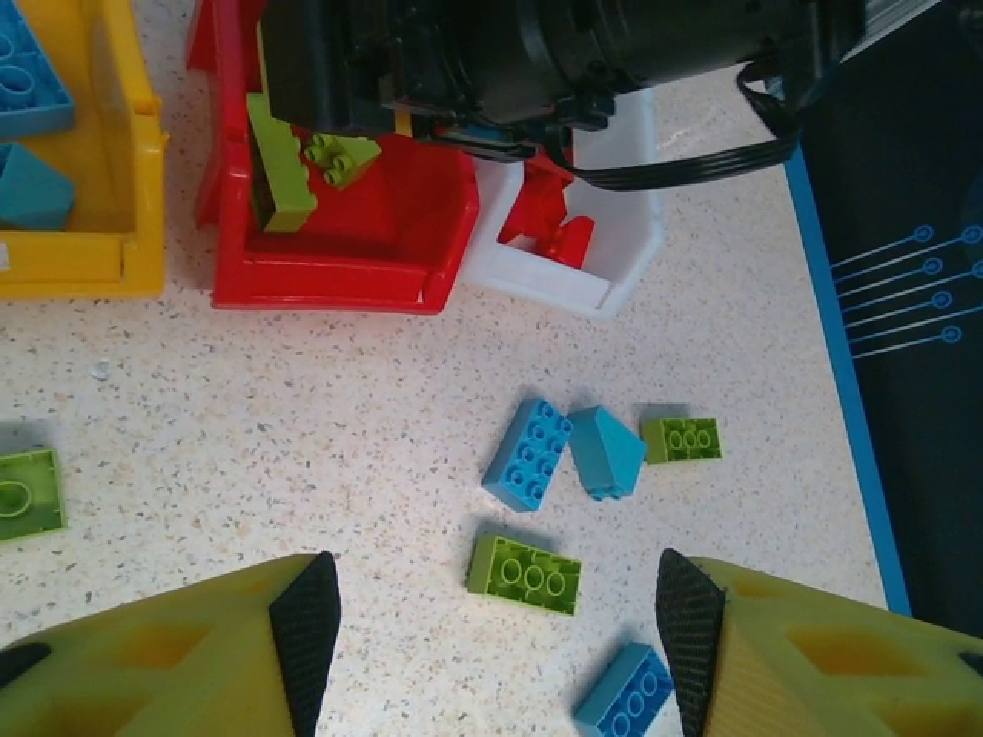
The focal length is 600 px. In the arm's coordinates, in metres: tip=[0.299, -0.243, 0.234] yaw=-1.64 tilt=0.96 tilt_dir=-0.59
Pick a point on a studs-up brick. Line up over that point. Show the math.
Studs-up brick: at (524, 464)
Spot straight below the gripper: (215, 569)
Error right in the image ≈ 0.158 m
Error up in the image ≈ 0.061 m
Image right, in the arm's axes = (cos(yaw), sin(yaw)) = (cos(-1.64), sin(-1.64)) = (-0.069, -0.998)
Image up, in the arm's axes = (-sin(yaw), cos(yaw)) = (0.998, -0.069)
Move = error right × image right + error up × image up = 0.158 × (-0.069, -0.998) + 0.061 × (0.998, -0.069) = (0.050, -0.162) m
Goal = tip + move = (0.299, -0.243) + (0.050, -0.162) = (0.349, -0.405) m
Distance to move = √(0.050² + (-0.162)²) = 0.170 m
Lined up before moving (within 0.02 m)? 0.170 ≥ 0.02, so no
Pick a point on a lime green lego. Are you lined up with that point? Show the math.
Lime green lego: at (513, 571)
Spot straight below the gripper: (215, 569)
Error right in the image ≈ 0.151 m
Error up in the image ≈ 0.000 m
Image right, in the arm's axes = (cos(yaw), sin(yaw)) = (cos(-1.64), sin(-1.64)) = (-0.069, -0.998)
Image up, in the arm's axes = (-sin(yaw), cos(yaw)) = (0.998, -0.069)
Move = error right × image right + error up × image up = 0.151 × (-0.069, -0.998) + 0.000 × (0.998, -0.069) = (-0.010, -0.151) m
Goal = tip + move = (0.299, -0.243) + (-0.010, -0.151) = (0.289, -0.394) m
Distance to move = √((-0.010)² + (-0.151)²) = 0.151 m
Lined up (within 0.02 m)? 0.151 ≥ 0.02, so no
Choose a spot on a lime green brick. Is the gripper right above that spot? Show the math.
Lime green brick: at (684, 438)
Spot straight below the gripper: (215, 569)
Error right in the image ≈ 0.299 m
Error up in the image ≈ 0.093 m
Image right, in the arm's axes = (cos(yaw), sin(yaw)) = (cos(-1.64), sin(-1.64)) = (-0.069, -0.998)
Image up, in the arm's axes = (-sin(yaw), cos(yaw)) = (0.998, -0.069)
Move = error right × image right + error up × image up = 0.299 × (-0.069, -0.998) + 0.093 × (0.998, -0.069) = (0.072, -0.305) m
Goal = tip + move = (0.299, -0.243) + (0.072, -0.305) = (0.371, -0.548) m
Distance to move = √(0.072² + (-0.305)²) = 0.313 m
Lined up (within 0.02 m)? 0.313 ≥ 0.02, so no
